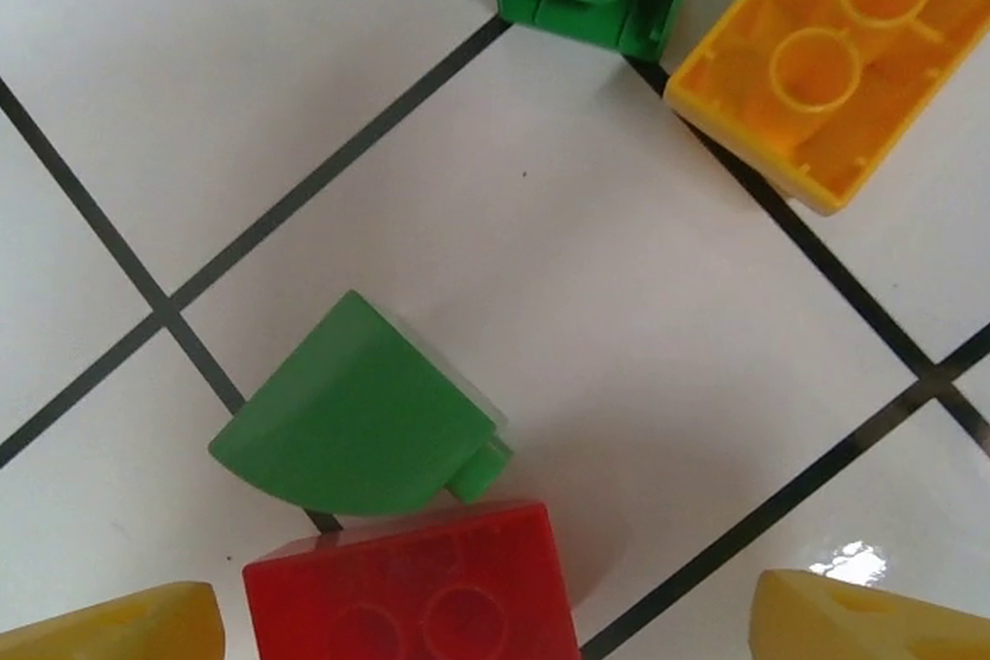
(1) If the wrist camera rolled 180 degrees about its lens axis, on which side of the red brick near 417,630 would the yellow-orange brick near 833,65 appear, left or right?
Solution: left
(2) To separate the red brick near 417,630 from the yellow-orange brick near 833,65 by inserting the gripper between them, on which side of the red brick near 417,630 does it enter in the image, right or left?
Solution: right
